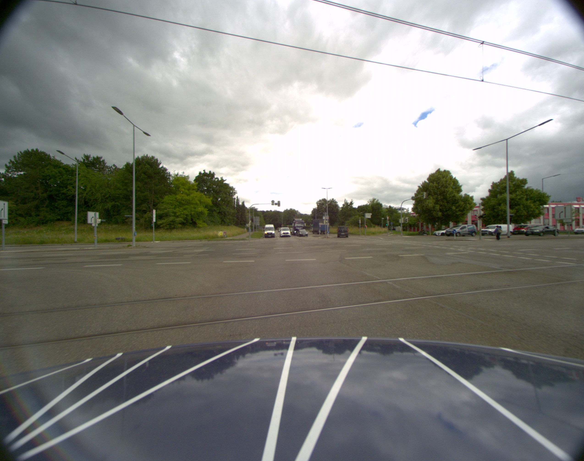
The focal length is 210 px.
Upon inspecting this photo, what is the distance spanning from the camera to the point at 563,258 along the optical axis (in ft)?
41.4

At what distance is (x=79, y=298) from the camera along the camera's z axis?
5470 mm

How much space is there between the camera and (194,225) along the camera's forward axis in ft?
155

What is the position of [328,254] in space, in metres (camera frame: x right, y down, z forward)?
(3.00, 2.01, 17.25)

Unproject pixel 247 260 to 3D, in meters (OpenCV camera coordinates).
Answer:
(-2.46, 1.64, 11.54)

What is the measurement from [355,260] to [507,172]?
23892 mm

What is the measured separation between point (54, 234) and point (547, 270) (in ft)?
176

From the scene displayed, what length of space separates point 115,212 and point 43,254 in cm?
3192

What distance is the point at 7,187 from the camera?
3454 cm

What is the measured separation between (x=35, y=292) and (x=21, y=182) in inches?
1859

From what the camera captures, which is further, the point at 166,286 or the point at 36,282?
the point at 36,282

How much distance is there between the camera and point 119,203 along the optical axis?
1730 inches

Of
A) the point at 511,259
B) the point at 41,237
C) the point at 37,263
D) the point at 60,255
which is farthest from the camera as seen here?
the point at 41,237

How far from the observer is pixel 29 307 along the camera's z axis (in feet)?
16.2

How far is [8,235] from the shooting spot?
29961 mm

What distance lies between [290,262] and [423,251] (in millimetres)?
13746

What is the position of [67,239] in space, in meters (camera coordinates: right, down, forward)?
(-30.60, 1.29, 28.78)

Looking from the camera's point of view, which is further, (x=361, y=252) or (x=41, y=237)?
(x=41, y=237)

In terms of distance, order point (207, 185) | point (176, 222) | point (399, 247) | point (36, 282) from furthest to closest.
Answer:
1. point (207, 185)
2. point (176, 222)
3. point (399, 247)
4. point (36, 282)

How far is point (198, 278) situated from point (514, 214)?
5519 centimetres

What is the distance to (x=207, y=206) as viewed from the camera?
185 feet

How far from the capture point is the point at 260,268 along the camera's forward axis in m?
8.97

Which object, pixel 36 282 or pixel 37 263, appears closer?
pixel 36 282
